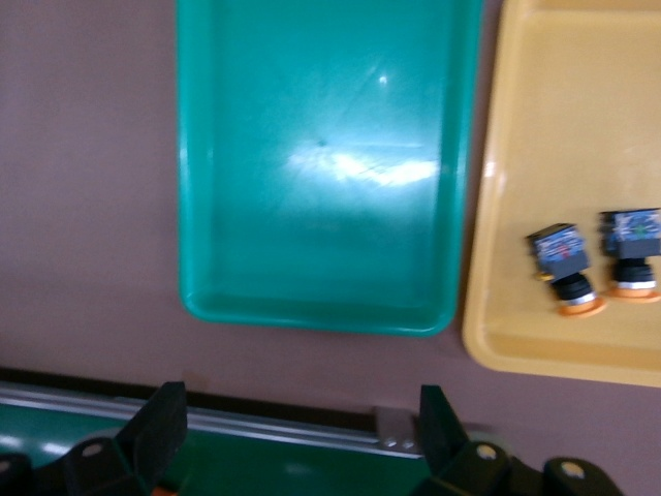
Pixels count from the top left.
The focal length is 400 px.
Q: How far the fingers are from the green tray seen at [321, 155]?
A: 24.7cm
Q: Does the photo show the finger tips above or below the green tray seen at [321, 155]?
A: below
